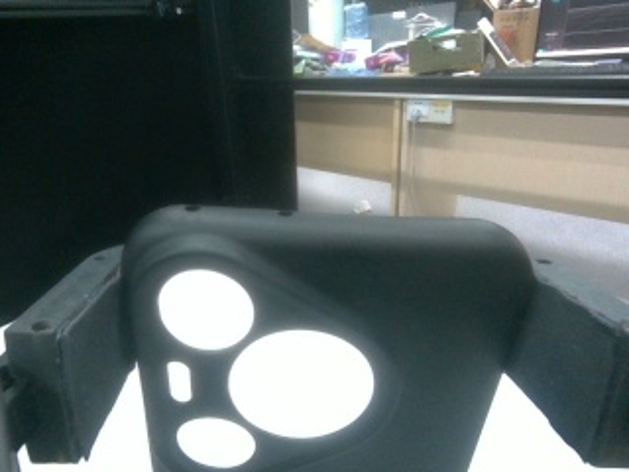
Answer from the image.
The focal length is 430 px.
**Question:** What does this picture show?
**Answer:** A gripper's two dark jaws hold a black phone case with camera cutouts, with a cluttered desk in the background.

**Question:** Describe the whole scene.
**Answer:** A black phone case with several rounded cutouts is held between two dark gripper jaws above a bright white area. Behind it, a large black surface fills the left side, and on the right is a tan panel with a wall socket. Above the panel is a desk cluttered with boxes and other items.

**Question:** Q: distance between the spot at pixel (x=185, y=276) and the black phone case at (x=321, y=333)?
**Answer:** 28 millimeters.

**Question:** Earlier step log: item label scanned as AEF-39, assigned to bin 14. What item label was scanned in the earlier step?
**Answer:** The scanned item label was AEF-39.

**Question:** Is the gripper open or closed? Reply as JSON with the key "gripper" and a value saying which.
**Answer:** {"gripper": "closed on an object"}

